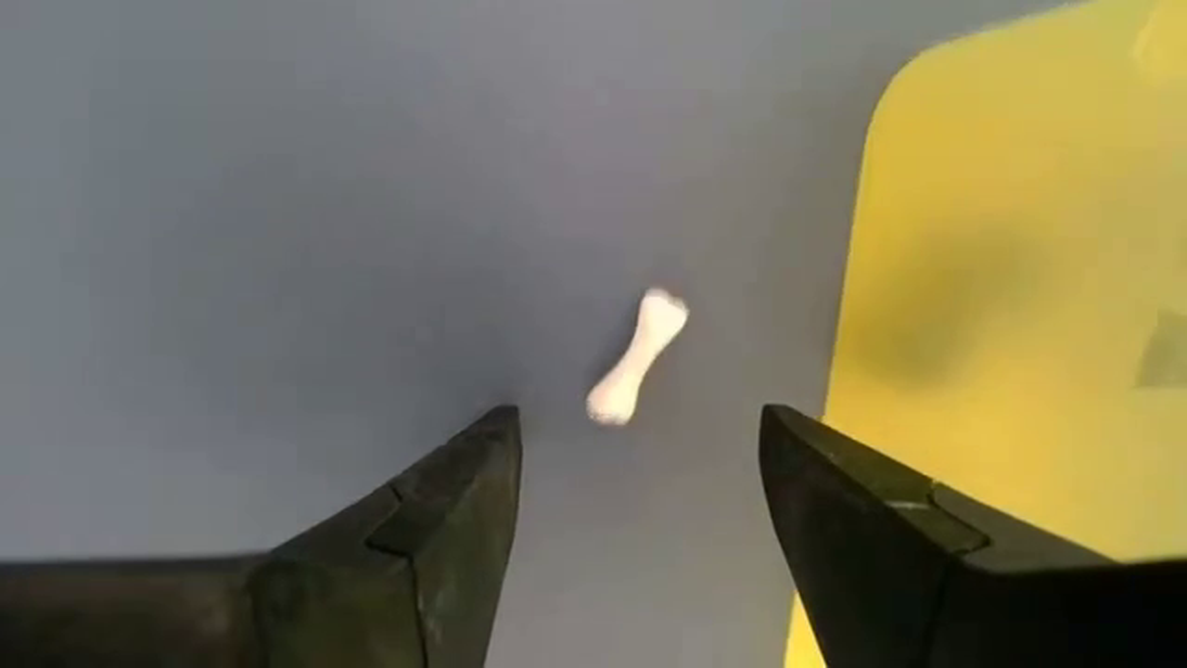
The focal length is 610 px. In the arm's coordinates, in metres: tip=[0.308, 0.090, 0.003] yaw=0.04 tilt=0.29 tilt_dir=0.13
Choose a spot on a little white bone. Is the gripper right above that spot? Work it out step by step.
Little white bone: at (637, 357)
Where the gripper would land: (634, 415)
Gap right in the image ≈ 0.000 m
Gap up in the image ≈ 0.013 m
Image right, in the arm's axes = (cos(yaw), sin(yaw)) = (cos(0.04), sin(0.04)) = (0.999, 0.040)
Image up, in the arm's axes = (-sin(yaw), cos(yaw)) = (-0.040, 0.999)
Move = gap right × image right + gap up × image up = 0.000 × (0.999, 0.040) + 0.013 × (-0.040, 0.999) = (-0.001, 0.013) m
Goal = tip + move = (0.308, 0.090) + (-0.001, 0.013) = (0.307, 0.103) m
Length of the move = √((-0.001)² + 0.013²) = 0.013 m
Lined up (within 0.02 m)? 0.013 < 0.02, so yes
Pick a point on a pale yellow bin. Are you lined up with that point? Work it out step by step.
Pale yellow bin: at (1004, 277)
Where the gripper would land: (634, 415)
Gap right in the image ≈ 0.046 m
Gap up in the image ≈ 0.032 m
Image right, in the arm's axes = (cos(yaw), sin(yaw)) = (cos(0.04), sin(0.04)) = (0.999, 0.040)
Image up, in the arm's axes = (-sin(yaw), cos(yaw)) = (-0.040, 0.999)
Move = gap right × image right + gap up × image up = 0.046 × (0.999, 0.040) + 0.032 × (-0.040, 0.999) = (0.045, 0.034) m
Goal = tip + move = (0.308, 0.090) + (0.045, 0.034) = (0.353, 0.124) m
Length of the move = √(0.045² + 0.034²) = 0.056 m
Lined up (within 0.02 m)? 0.056 ≥ 0.02, so no
